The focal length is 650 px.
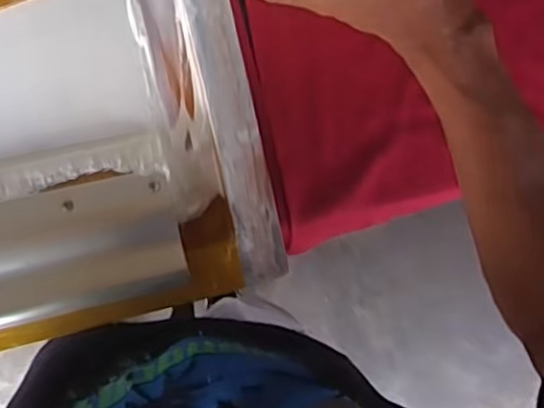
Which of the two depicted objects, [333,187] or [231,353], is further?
[333,187]

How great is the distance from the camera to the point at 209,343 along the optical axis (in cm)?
48.3

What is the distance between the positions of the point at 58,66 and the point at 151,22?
0.307 feet

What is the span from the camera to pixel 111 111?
58.2 cm

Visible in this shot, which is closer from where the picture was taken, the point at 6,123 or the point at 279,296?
the point at 6,123

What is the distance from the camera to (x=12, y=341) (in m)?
0.548

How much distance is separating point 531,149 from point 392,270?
1223mm

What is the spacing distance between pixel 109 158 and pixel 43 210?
7.3 cm

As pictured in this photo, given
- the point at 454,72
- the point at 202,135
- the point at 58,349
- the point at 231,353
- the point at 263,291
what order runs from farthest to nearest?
the point at 263,291, the point at 58,349, the point at 202,135, the point at 231,353, the point at 454,72

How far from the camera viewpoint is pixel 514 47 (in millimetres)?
722

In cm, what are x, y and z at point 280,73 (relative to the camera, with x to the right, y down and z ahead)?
(0.7, -12.1, 61.1)

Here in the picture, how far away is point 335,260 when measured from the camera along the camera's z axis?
1.639 m

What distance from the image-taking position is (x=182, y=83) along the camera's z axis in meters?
0.595

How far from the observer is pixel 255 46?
1.986 ft

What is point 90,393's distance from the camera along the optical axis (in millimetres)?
475

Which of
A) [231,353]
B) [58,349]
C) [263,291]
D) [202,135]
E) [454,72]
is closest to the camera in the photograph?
[454,72]

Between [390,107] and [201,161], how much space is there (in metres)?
0.191

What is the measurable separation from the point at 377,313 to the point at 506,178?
49.79 inches

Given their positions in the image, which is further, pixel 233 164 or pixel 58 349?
pixel 58 349

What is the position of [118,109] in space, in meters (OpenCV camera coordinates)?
(-0.139, -0.086, 0.583)

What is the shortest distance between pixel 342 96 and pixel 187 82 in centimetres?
14.8

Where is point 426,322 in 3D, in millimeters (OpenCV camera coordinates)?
(378, 294, 1631)

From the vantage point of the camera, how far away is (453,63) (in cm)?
41.9
